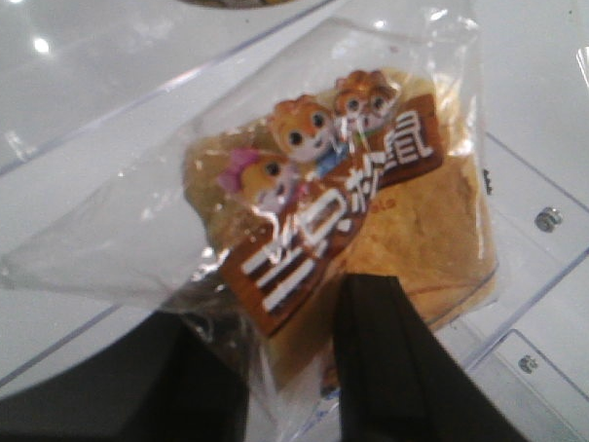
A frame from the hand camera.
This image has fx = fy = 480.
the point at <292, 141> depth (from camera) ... 4.1 in.
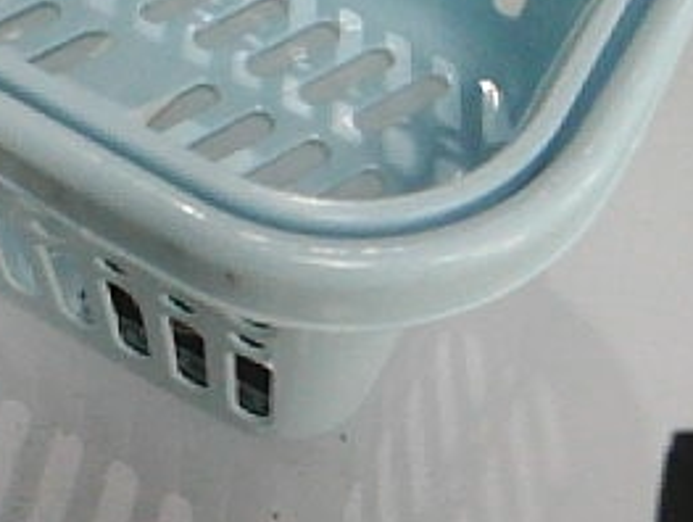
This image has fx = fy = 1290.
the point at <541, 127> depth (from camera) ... 9.1 in.
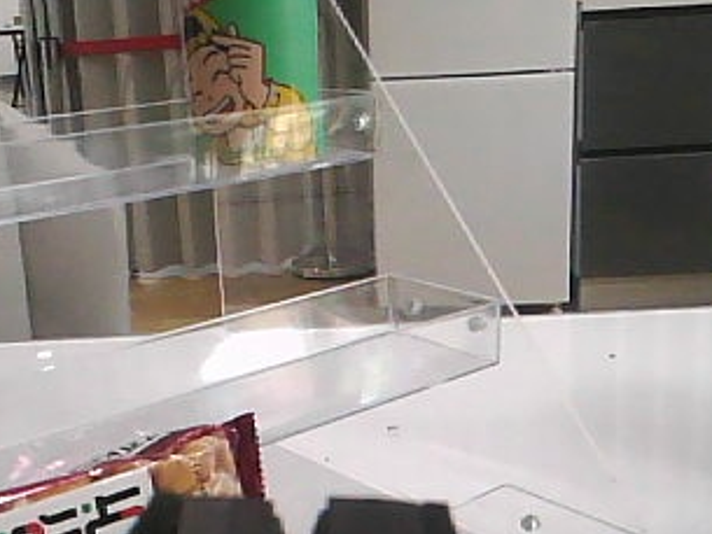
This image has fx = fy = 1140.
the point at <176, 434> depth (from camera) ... 15.7 in.
